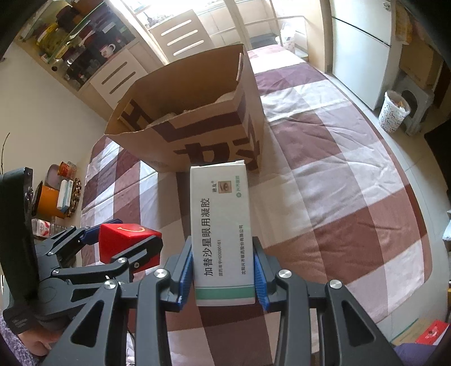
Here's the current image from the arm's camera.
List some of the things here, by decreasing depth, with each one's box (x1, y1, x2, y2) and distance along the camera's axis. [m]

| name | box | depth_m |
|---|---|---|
| white chair | [89, 48, 148, 110] | 0.809 |
| brown cardboard box | [105, 44, 265, 172] | 0.153 |

